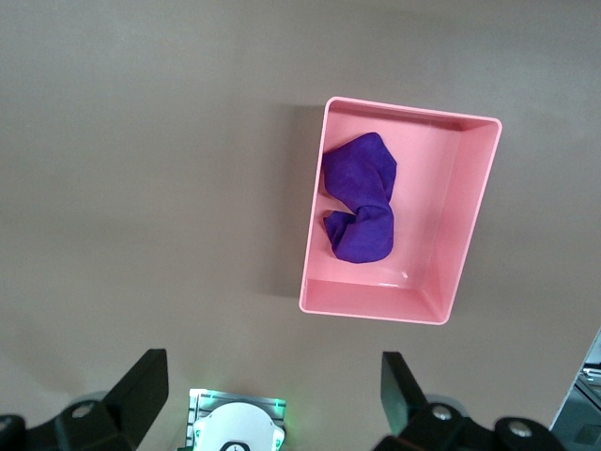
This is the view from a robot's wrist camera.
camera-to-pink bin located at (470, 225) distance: 53.5 cm
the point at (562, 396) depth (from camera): 75.5 cm
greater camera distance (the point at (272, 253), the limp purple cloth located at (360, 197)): The point at (272, 253)
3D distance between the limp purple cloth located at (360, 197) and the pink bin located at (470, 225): 16.7 cm
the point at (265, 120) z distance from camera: 57.2 cm
